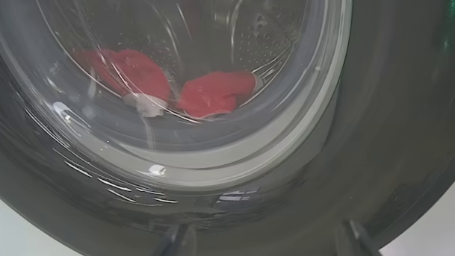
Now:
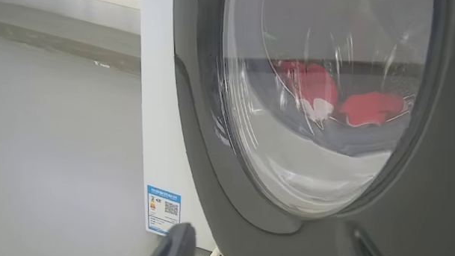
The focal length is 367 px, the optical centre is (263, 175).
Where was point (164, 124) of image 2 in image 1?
out of view
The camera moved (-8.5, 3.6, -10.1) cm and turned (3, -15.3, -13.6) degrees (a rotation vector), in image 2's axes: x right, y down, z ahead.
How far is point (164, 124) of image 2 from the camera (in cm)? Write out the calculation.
Match in image 1: out of view, so can't triangulate
Depth ≈ 60.2 cm
